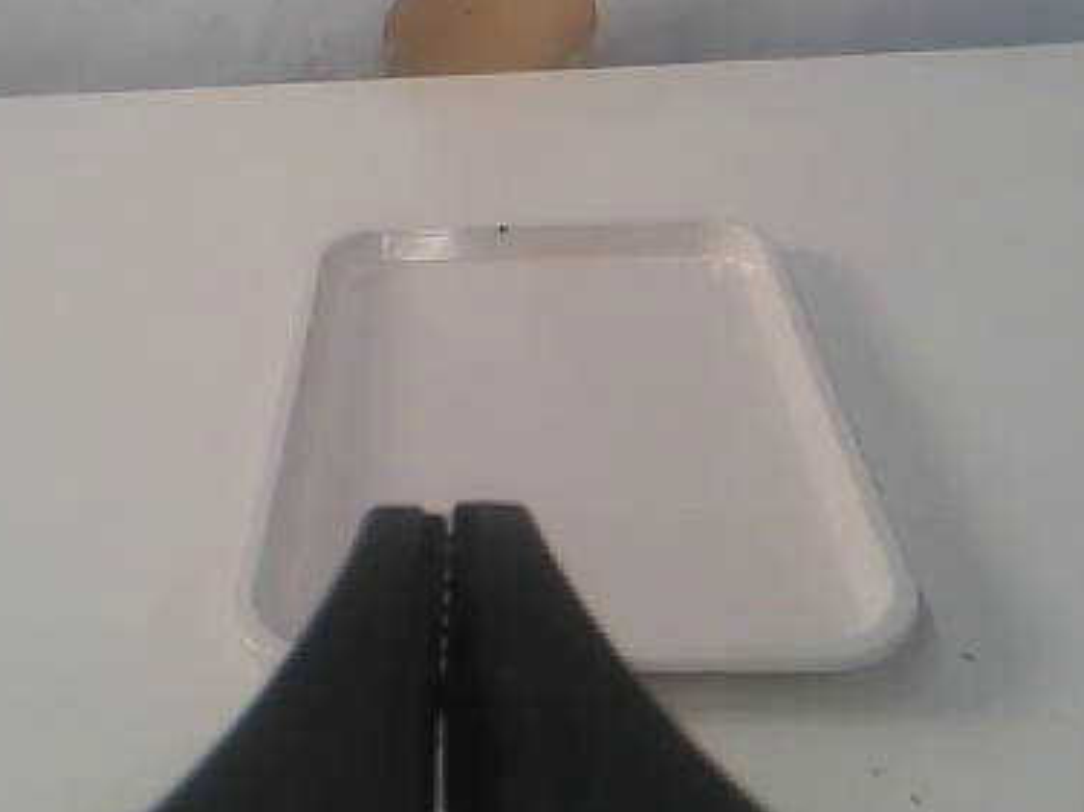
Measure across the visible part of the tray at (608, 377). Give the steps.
True size ≈ 17.4 cm
Opposite edges: (273, 446), (854, 446)
Size in pixels = 854 − 273 = 581 px
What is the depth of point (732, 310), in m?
0.510
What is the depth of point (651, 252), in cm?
54.6
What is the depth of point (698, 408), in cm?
46.0
